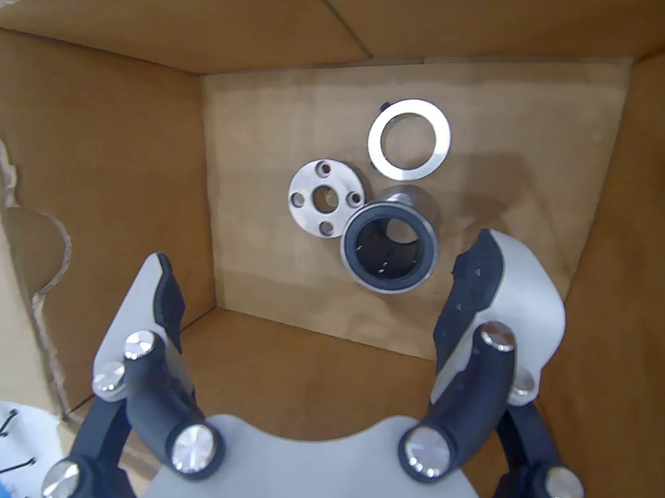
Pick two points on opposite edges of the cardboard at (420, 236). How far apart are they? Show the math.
Actual span ≈ 21.3 cm
Endpoints: (414, 65), (425, 356)
Span in pixels = √((425 - 414)² + (356 - 65)²) = 291 px
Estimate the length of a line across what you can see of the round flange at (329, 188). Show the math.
Actual span ≈ 5.8 cm
Endpoints: (301, 226), (347, 165)
Span in pixels = √((347 - 301)² + (226 - 165)²) = 76 px
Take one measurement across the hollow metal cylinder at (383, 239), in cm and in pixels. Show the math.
Actual span ≈ 4.7 cm
Endpoints: (341, 239), (437, 239)
Span in pixels = 437 - 341 = 96 px
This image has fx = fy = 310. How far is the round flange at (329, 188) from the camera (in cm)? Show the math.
Depth = focal length · actual span / span in pixels = 310 · 5.8 / 76 = 23.7 cm
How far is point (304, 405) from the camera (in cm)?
20.4
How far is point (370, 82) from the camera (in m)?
0.203
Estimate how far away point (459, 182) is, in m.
0.197
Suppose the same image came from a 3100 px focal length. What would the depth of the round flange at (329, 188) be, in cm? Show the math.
Depth = focal length · actual span / span in pixels = 3100 · 5.8 / 76 = 236.6 cm
